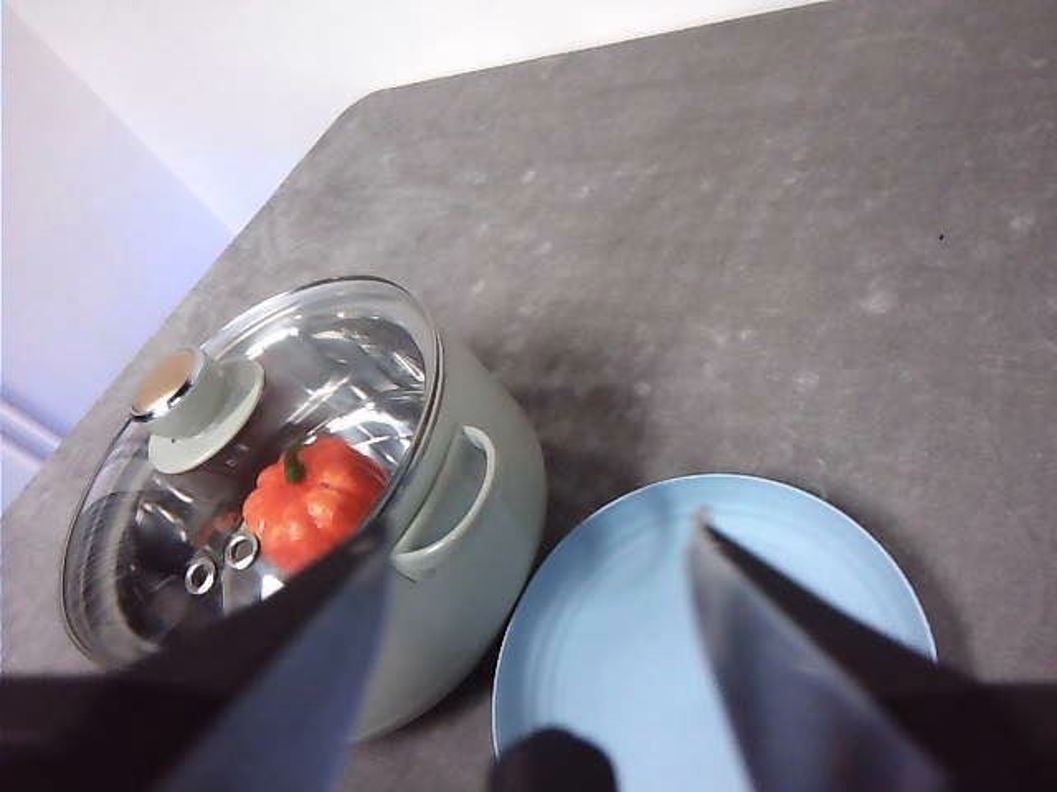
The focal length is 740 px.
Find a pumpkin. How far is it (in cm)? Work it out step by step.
Pixel: (312, 499)
Opposite edges: (258, 538), (367, 458)
Apparent size = sqrt((367 - 258)^2 + (538 - 458)^2) = 135 px
True size: about 7.1 cm
Depth = focal length * true size / apparent size = 740 * 7.1 / 135 = 38.9 cm
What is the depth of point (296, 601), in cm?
9.5
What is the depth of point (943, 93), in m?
0.51
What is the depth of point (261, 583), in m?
0.43
